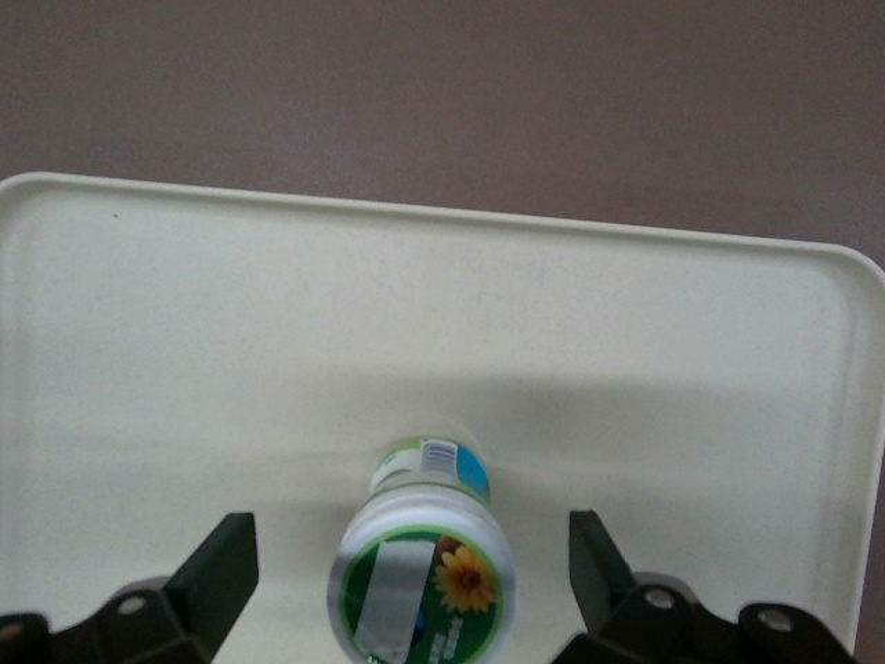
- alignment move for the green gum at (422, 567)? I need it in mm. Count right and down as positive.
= [2, 11]
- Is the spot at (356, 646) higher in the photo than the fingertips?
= no
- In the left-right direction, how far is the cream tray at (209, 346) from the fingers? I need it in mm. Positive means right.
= -94
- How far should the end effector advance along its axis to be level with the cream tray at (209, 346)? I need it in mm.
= 78
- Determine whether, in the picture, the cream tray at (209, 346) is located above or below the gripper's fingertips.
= above
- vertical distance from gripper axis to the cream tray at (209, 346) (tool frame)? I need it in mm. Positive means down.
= -38
